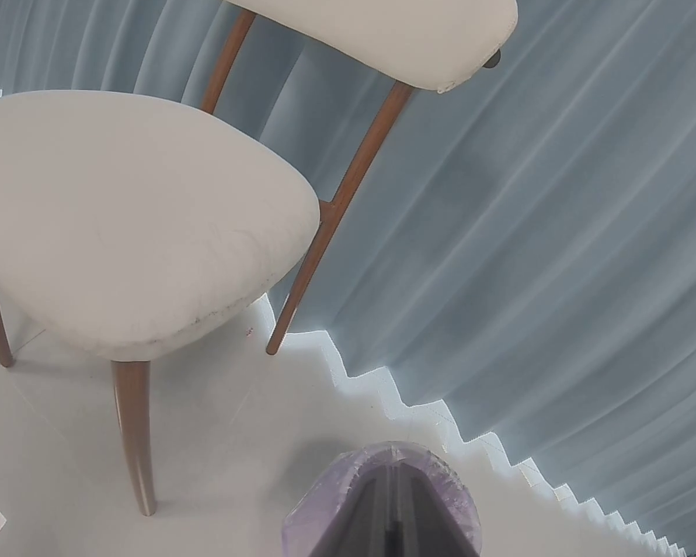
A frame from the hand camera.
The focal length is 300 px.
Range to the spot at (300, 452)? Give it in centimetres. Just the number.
54.9
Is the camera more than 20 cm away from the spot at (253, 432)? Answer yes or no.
yes
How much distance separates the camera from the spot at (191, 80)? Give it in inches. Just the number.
21.4
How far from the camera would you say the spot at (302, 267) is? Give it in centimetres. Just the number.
56.6
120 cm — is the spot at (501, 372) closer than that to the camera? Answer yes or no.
yes
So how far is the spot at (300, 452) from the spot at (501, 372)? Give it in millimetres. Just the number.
518
